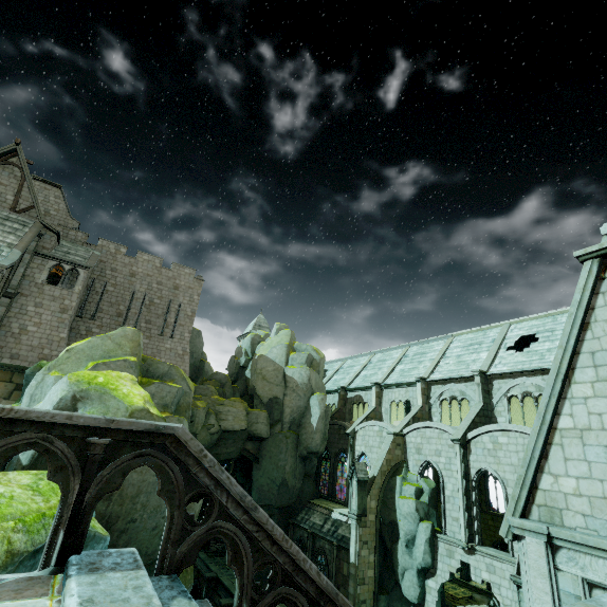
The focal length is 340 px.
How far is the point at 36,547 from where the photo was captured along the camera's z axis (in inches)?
199

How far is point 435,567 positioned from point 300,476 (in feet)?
43.6

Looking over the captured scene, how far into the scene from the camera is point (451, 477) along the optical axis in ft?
77.6

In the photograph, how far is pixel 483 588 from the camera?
111 ft

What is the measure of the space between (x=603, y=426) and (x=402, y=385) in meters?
27.6

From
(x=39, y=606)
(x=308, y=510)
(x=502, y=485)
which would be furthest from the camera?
(x=308, y=510)

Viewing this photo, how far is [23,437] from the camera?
9.85ft

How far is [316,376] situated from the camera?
117 ft

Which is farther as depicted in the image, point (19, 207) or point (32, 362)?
point (19, 207)

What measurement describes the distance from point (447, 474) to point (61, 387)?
24095 millimetres

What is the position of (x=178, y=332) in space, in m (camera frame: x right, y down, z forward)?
(-11.81, 2.81, 32.27)

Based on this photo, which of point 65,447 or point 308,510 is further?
point 308,510

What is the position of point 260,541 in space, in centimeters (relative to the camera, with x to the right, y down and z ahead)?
(-47, 266, 378)

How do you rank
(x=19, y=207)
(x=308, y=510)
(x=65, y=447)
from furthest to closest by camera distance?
(x=308, y=510) → (x=19, y=207) → (x=65, y=447)

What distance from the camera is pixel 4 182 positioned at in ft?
85.2

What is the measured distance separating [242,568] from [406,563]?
26.0 metres

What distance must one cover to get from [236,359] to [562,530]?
41.7m

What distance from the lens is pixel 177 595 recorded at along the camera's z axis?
9.40ft

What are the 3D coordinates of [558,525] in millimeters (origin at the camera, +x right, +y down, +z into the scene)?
(5508, 4786, 7171)

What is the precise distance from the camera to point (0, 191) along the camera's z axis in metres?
25.7

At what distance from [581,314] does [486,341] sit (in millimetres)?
25947

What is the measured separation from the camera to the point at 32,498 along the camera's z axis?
23.5 feet

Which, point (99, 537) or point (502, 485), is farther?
point (502, 485)
